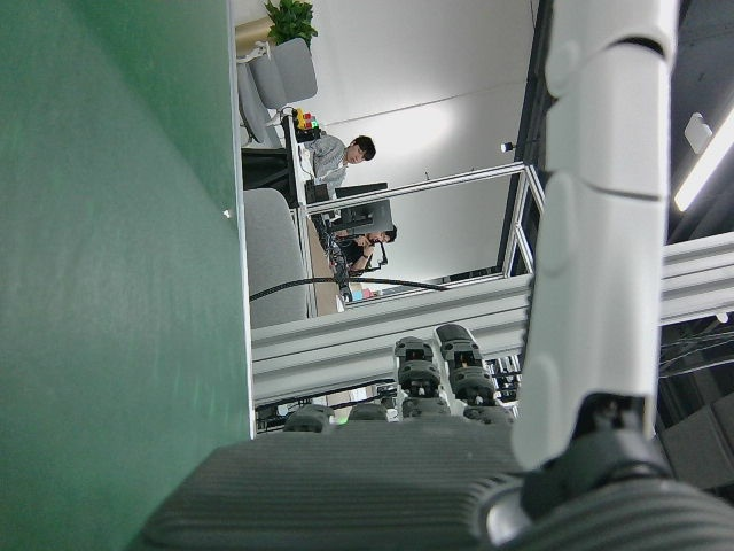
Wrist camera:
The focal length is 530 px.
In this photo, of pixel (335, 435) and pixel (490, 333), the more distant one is pixel (490, 333).
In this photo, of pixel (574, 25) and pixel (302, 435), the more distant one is pixel (302, 435).
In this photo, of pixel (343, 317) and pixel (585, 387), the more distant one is pixel (343, 317).
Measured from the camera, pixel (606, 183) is 6 centimeters away.
